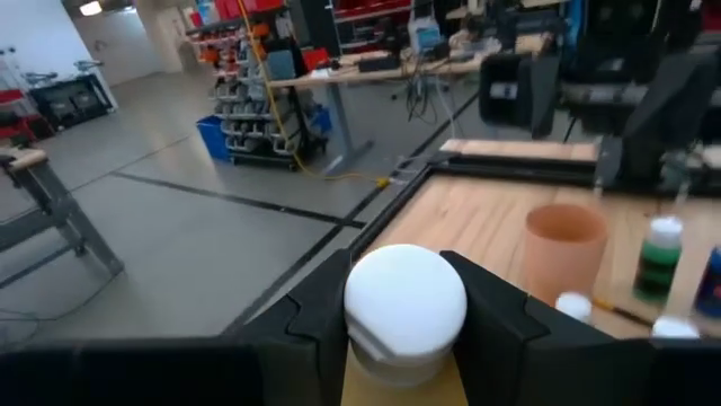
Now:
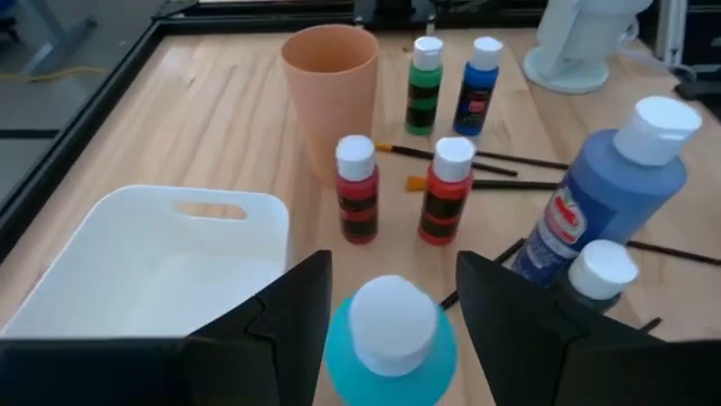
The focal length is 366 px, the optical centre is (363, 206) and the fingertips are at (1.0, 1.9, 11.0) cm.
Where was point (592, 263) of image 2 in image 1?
out of view
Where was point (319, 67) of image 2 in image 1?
[553, 235]
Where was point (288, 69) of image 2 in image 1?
[527, 233]
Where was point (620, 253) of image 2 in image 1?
out of view
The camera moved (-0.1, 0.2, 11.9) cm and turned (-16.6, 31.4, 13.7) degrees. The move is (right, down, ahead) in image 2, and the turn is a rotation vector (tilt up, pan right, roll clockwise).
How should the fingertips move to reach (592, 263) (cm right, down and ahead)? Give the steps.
In image 1: out of view, so can't triangulate
Depth by eye ≈ 19.5 cm
Right of the camera = (x - centre x) * depth / focal length = (592 - 363) * 19.5 / 366 = 12.2 cm
Down from the camera = (y - centre y) * depth / focal length = (263 - 206) * 19.5 / 366 = 3.0 cm
Offset = (right, down, depth) - fingertips = (12.2, 3.0, 19.5) - (1.0, 1.9, 11.0) = (11.2, 1.1, 8.5) cm
Between the fingers? no
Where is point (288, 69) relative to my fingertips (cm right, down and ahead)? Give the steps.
In image 1: (527, 233)
Lens distortion: small
With the camera's turn undone = (527, 233) rotated by (16.6, -31.4, -13.7) degrees = (307, 112)
Shift in y = 112 - 69 = 43 px
Pixels from centre = 112 - 206 = -94 px
Depth = (focal length * move down - pixels from centre * move ahead) / shift = (366 * 0.2 - (-94) * 11.9) / 43 = (73.2 - (-1118.6)) / 43 = 1191.8 / 43 = 27.7 cm
Right of the camera = (x - centre x) * depth / focal length = (288 - 363) * 27.7 / 366 = -5.7 cm
Down from the camera = (y - centre y) * depth / focal length = (69 - 206) * 27.7 / 366 = -10.4 cm
Offset = (right, down, depth) - fingertips = (-5.7, -10.4, 27.7) - (1.0, 1.9, 11.0) = (-6.7, -12.3, 16.7) cm
Between the fingers? no
